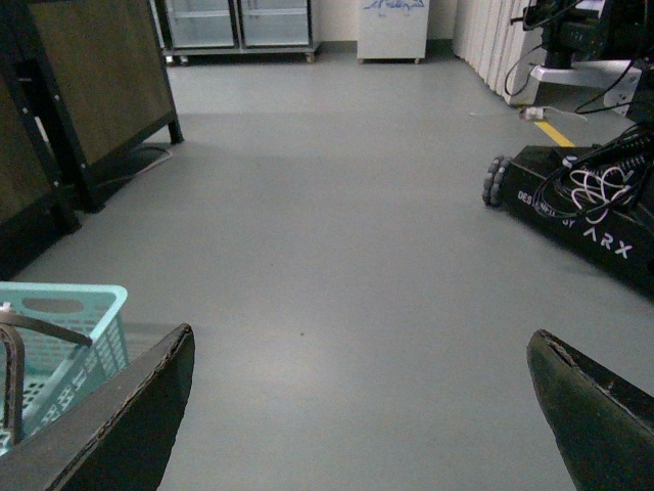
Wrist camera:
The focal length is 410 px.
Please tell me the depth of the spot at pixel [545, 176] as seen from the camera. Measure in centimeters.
I'd say 104.5 centimeters.

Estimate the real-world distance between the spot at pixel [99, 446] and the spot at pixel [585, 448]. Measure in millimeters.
90 millimeters or so.

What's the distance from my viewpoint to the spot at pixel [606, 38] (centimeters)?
Maybe 90.2 centimeters.

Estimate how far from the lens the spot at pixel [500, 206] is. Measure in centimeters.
Approximately 127.3 centimeters.

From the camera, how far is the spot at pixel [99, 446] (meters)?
Somewhere near 0.064 meters.

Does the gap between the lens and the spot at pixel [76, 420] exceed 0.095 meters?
no

